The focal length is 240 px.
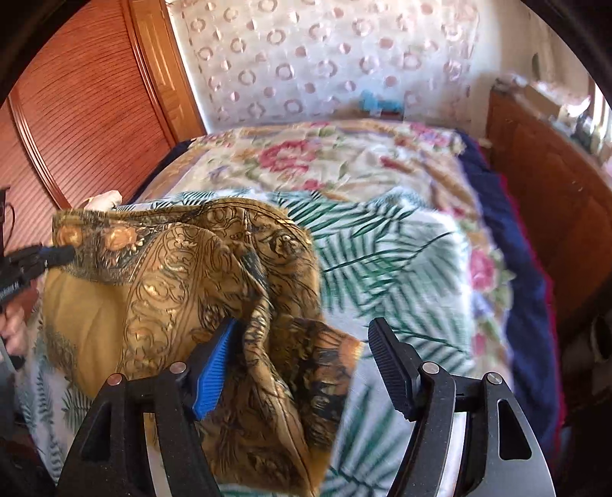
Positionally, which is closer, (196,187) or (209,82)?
(196,187)

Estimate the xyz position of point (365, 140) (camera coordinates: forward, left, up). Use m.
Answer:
(0.852, -0.238, 0.484)

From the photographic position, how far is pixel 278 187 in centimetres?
71.9

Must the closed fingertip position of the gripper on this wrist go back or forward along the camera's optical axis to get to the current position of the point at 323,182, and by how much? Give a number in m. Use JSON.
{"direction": "forward", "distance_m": 0.566}

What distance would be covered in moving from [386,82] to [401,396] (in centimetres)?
183.2

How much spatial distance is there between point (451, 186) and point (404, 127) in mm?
496

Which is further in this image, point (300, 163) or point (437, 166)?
point (300, 163)

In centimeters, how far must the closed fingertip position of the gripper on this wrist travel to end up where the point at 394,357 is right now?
5.6

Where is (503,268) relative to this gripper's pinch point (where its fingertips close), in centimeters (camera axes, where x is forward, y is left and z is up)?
(28.7, -46.2, 1.8)

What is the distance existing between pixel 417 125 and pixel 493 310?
932 mm

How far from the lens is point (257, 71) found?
1344mm

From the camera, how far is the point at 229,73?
4.493ft

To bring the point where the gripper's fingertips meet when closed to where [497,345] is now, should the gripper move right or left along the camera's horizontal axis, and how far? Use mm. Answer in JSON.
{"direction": "right", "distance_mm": 366}

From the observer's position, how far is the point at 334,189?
665 mm

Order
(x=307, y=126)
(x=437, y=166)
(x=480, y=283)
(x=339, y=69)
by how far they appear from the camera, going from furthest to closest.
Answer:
(x=339, y=69)
(x=307, y=126)
(x=437, y=166)
(x=480, y=283)

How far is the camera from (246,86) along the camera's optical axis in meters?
1.46

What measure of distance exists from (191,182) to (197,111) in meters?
1.44

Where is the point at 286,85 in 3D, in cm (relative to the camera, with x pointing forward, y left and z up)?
(142.0, 15.3, 131.1)

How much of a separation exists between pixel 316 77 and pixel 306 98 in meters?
0.19

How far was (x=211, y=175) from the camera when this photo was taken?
0.86 m

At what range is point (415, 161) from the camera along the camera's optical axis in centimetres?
70.9

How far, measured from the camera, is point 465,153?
73.4 cm

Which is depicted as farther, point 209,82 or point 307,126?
point 209,82

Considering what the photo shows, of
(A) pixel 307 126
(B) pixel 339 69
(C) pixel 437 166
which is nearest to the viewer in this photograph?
(C) pixel 437 166

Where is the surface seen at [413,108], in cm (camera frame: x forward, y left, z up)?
(134.5, -77.5, 110.5)

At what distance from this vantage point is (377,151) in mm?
780

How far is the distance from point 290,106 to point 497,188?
1.56 metres
